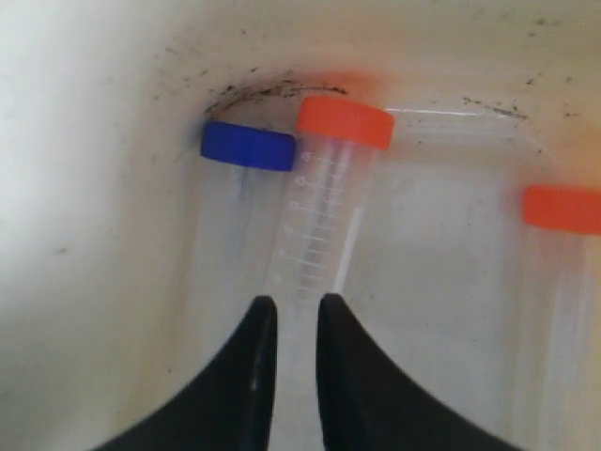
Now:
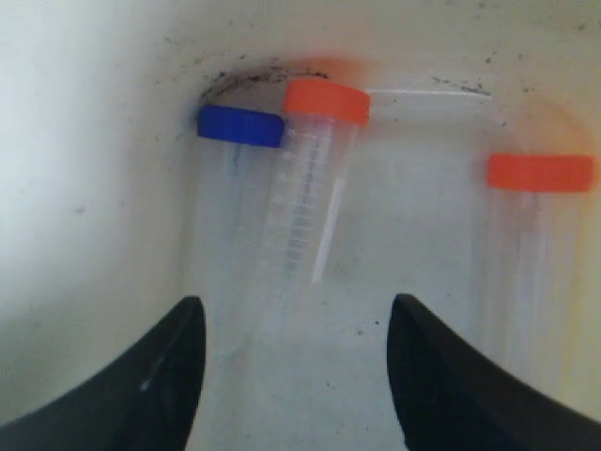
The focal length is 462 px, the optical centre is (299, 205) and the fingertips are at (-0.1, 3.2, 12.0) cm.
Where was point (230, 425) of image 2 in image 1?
out of view
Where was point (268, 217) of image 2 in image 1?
[276, 250]
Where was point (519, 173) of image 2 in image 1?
[560, 210]
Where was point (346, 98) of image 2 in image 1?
[370, 120]
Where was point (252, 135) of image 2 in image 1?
[261, 157]
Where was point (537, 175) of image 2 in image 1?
[582, 214]
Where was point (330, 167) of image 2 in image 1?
[347, 197]
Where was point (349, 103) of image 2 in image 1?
[373, 126]
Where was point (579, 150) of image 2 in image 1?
out of view
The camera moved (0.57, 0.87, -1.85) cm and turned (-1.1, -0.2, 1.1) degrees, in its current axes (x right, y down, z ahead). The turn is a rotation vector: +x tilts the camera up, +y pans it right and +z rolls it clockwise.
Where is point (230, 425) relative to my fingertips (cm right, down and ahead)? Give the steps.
Same point in image 1: out of view, so can't triangulate
Estimated depth ≈ 21.9 cm
Right of the camera = (x − centre x) × depth ÷ focal length = (230 − 299) × 21.9 ÷ 462 = -3.3 cm
Down from the camera = (y − centre y) × depth ÷ focal length = (425 − 205) × 21.9 ÷ 462 = 10.4 cm
Offset = (right, down, depth) − fingertips = (-3.3, 10.4, 21.9) − (-0.1, 3.2, 12.0) = (-3.2, 7.2, 9.9) cm
Between the fingers? no
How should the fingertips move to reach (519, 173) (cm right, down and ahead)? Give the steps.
Same point in image 1: (560, 210)
Lens distortion: small
Without the rotation = (560, 210) rotated by (1.1, 0.2, -1.1) degrees = (562, 196)
Parallax in x = 562 − 519 = 43 px
Pixels from centre = 562 − 299 = 263 px
Depth = (focal length × move right − pixels from centre × move ahead) ÷ parallax = (462 × 0.57 − 263 × (-1.85)) ÷ 43 = (263.34 − (-486.55)) ÷ 43 = 749.89 ÷ 43 = 17.4 cm
Right of the camera = (x − centre x) × depth ÷ focal length = (519 − 299) × 17.4 ÷ 462 = 8.3 cm
Down from the camera = (y − centre y) × depth ÷ focal length = (173 − 205) × 17.4 ÷ 462 = -1.2 cm
Offset = (right, down, depth) − fingertips = (8.3, -1.2, 17.4) − (-0.1, 3.2, 12.0) = (8.4, -4.4, 5.4) cm
Between the fingers? no
